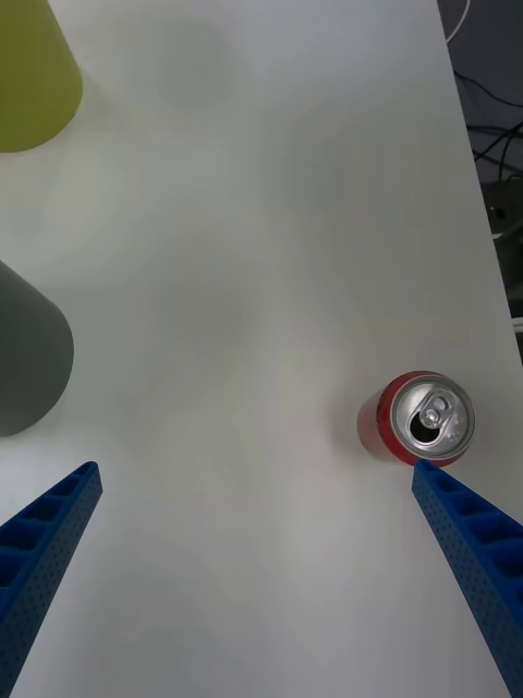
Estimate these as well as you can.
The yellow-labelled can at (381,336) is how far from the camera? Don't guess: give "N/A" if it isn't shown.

N/A

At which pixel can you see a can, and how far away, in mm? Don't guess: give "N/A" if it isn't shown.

(416,417), 279 mm

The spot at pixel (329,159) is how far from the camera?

468 mm

